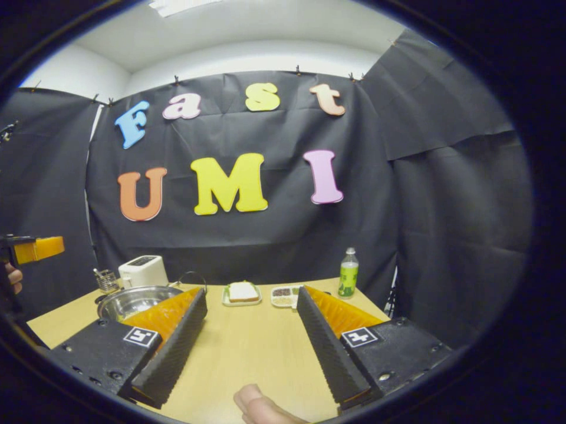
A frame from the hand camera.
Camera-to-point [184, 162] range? The depth of point [184, 162] is 85.3cm.
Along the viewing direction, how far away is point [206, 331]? In camera coordinates, point [206, 331] has a depth of 41.0cm.
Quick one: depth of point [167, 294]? From the lens, point [167, 294] is about 43.4cm away.
